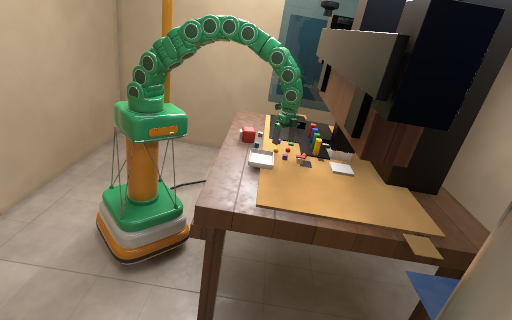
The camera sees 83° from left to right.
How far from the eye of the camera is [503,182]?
171.1cm

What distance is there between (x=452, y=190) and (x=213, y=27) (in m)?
2.03

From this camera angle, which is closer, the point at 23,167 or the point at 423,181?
the point at 423,181

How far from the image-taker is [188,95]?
3.03 meters

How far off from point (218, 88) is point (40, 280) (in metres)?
2.15

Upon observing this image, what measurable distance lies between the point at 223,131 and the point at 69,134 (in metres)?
1.43

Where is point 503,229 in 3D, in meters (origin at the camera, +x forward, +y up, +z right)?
(0.080, -0.019, 0.068)

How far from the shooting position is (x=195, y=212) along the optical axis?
96.3cm

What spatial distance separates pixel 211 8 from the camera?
2.67 meters

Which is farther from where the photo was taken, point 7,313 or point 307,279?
point 307,279

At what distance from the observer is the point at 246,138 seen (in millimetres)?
1489

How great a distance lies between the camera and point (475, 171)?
1939 millimetres

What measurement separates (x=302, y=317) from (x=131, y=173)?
119.8cm

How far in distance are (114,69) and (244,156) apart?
2.23 m

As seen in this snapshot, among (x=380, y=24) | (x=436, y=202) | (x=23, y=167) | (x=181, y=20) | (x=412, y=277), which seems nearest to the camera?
(x=412, y=277)

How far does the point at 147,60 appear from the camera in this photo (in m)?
1.28

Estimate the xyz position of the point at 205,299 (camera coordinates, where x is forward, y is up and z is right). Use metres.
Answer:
(1.261, -0.610, -0.221)

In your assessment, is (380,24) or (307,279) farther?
(307,279)

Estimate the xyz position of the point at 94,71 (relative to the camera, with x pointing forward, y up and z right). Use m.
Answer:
(2.552, 0.783, -1.428)

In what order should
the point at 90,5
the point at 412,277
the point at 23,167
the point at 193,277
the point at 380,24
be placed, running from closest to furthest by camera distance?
the point at 412,277 → the point at 380,24 → the point at 193,277 → the point at 23,167 → the point at 90,5

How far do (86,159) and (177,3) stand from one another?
1.66 m

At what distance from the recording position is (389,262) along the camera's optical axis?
2.02m

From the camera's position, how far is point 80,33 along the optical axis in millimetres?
2282
